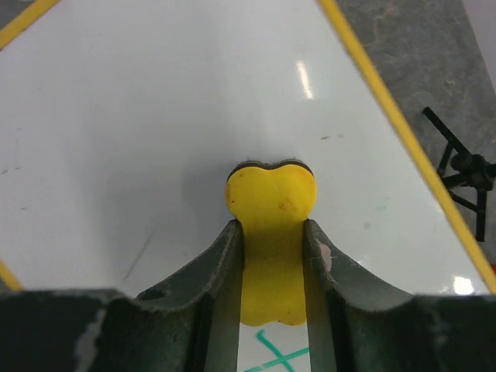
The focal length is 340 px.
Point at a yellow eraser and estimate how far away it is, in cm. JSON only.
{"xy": [272, 204], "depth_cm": 13.7}
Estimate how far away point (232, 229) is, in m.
0.13
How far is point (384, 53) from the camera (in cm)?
42.9
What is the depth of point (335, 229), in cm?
14.1
